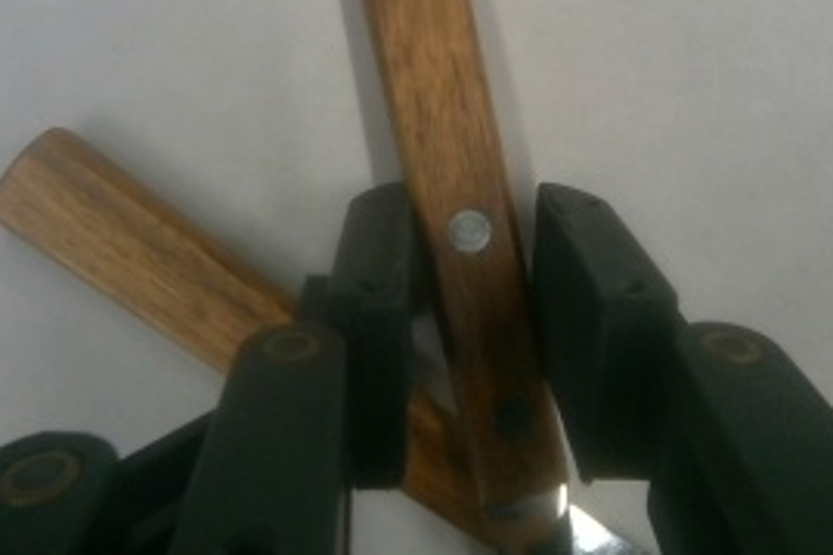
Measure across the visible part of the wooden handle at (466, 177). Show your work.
True size ≈ 1.2 cm
Edges: (410, 190), (503, 170)
Size in pixels = √((503 − 410)² + (190 − 170)²) = 95 px
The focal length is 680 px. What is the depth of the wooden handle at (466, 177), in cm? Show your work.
Distance from the camera = focal length × true size ÷ size in pixels = 680 × 1.2 ÷ 95 = 8.6 cm
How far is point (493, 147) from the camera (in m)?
0.086
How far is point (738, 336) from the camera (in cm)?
6.7
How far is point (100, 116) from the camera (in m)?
0.105
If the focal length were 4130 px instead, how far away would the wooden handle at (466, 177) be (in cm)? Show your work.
Distance from the camera = focal length × true size ÷ size in pixels = 4130 × 1.2 ÷ 95 = 52.2 cm
